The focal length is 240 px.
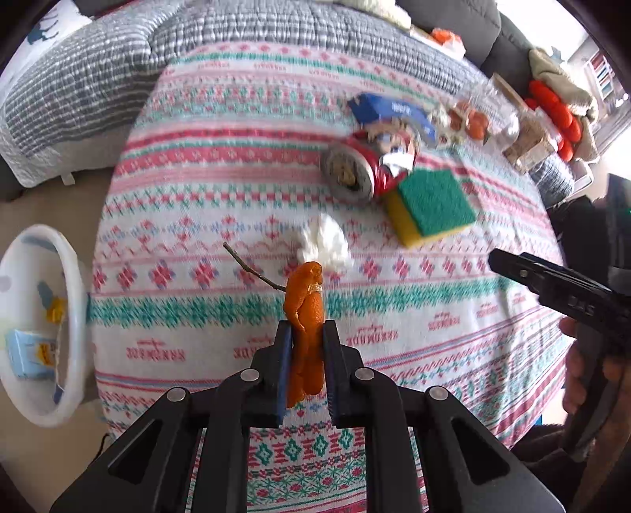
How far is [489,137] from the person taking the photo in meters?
0.282

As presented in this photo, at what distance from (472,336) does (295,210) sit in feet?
0.615

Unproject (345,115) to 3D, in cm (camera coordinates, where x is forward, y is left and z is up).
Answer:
(22.1, -3.9, 16.0)

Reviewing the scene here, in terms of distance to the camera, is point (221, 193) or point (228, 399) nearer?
point (228, 399)

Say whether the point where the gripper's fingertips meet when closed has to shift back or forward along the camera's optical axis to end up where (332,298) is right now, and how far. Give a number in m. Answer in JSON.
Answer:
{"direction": "forward", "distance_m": 0.024}

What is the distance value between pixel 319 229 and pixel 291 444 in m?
0.136

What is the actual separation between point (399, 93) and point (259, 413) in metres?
0.397

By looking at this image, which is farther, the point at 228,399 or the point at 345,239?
the point at 345,239

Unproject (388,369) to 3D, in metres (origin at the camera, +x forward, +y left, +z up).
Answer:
(0.148, -0.054, -0.071)

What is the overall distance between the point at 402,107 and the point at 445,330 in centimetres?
24.6

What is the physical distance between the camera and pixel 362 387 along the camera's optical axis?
72mm

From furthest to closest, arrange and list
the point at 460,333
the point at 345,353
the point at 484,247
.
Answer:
the point at 484,247 > the point at 460,333 > the point at 345,353

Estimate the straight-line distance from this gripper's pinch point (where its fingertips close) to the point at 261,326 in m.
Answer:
0.029

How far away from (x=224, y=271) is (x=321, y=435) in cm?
11.9

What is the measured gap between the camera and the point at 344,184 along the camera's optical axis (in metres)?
0.169

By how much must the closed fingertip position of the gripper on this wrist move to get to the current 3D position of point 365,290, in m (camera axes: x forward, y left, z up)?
(0.032, -0.039, 0.018)

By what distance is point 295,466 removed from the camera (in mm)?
112

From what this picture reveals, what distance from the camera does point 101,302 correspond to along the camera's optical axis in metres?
0.116

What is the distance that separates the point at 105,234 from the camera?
0.426ft

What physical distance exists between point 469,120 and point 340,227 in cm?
33.8

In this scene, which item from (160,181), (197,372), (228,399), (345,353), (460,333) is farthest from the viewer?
(460,333)

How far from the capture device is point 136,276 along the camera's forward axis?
126 mm

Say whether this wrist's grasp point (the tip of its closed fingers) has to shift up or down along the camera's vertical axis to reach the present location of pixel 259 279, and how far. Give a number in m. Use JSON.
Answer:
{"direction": "up", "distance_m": 0.026}

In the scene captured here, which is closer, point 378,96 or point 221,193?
point 221,193

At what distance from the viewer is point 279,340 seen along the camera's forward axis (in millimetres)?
99

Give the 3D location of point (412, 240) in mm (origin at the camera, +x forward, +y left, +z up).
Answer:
(170, -78, 19)

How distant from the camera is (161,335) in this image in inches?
4.73
